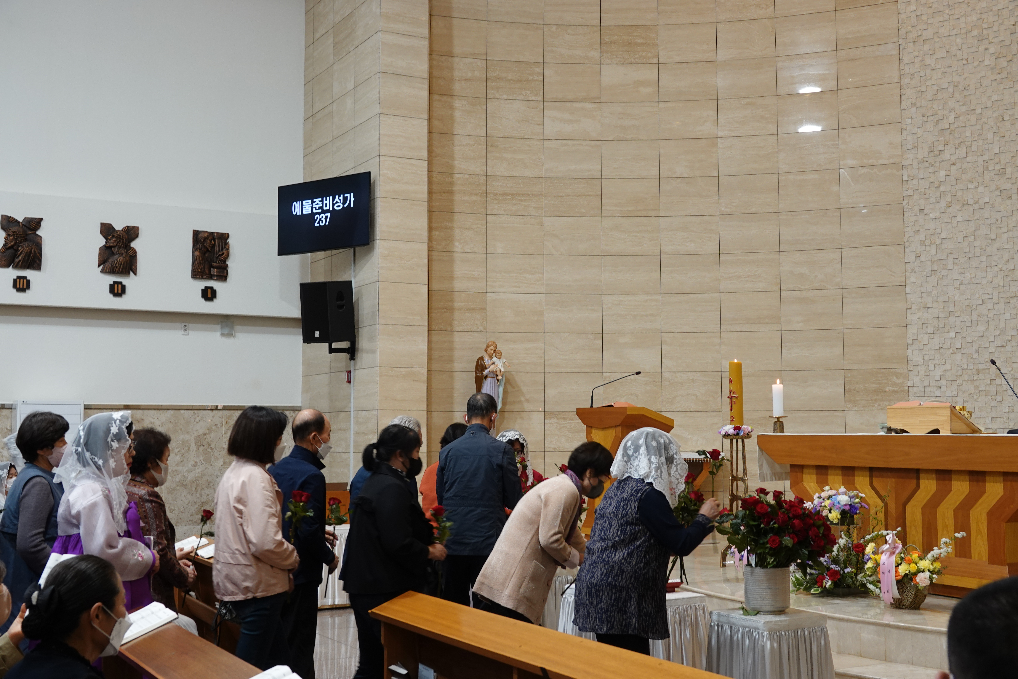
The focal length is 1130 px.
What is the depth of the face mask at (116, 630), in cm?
272.0
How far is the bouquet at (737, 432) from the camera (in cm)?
840.0
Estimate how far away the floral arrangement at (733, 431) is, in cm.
840.0
